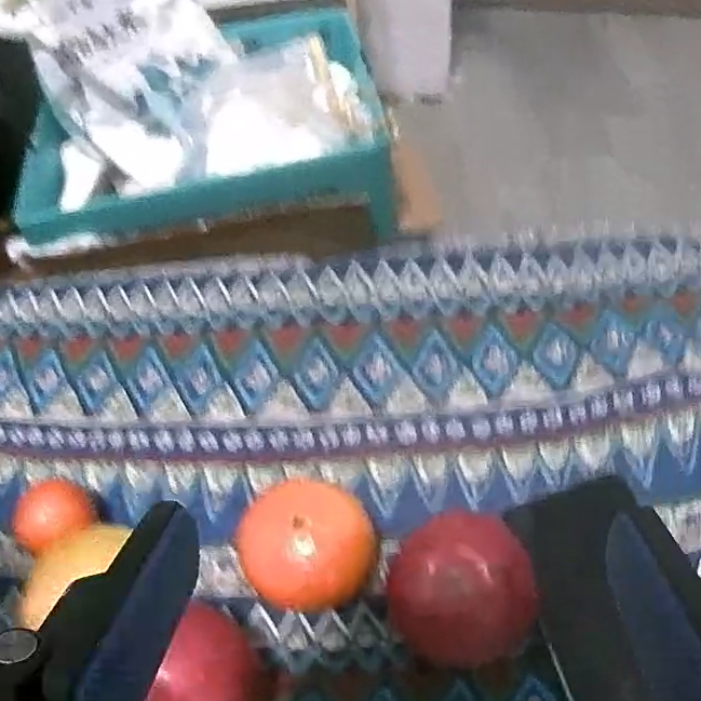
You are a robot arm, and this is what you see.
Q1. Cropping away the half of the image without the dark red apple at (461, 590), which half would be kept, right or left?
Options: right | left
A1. right

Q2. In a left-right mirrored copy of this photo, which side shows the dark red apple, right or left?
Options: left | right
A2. left

